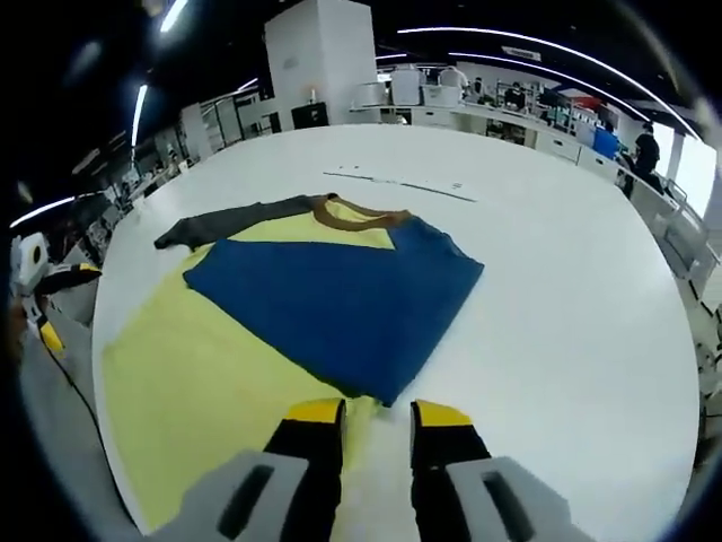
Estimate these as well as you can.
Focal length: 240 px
Which of the thin pale strip near (394,183) or the point at (443,350) is the shorter distance from the camera? Answer in a sentence.
Answer: The nearer one is the point at (443,350).
how much further back is the point at (209,121) compared to the point at (503,317)
Tell me briefly.
Answer: Close to 3.642 m.
What's the camera depth reading for the point at (255,182)? Answer in a sentence.
Answer: The depth is 0.462 m.
Is the point at (222,395) more remote from the camera than the point at (236,359)?
Answer: No
What is the depth value of the point at (353,238)? Tell me briefly.
Answer: Somewhere near 0.251 m.
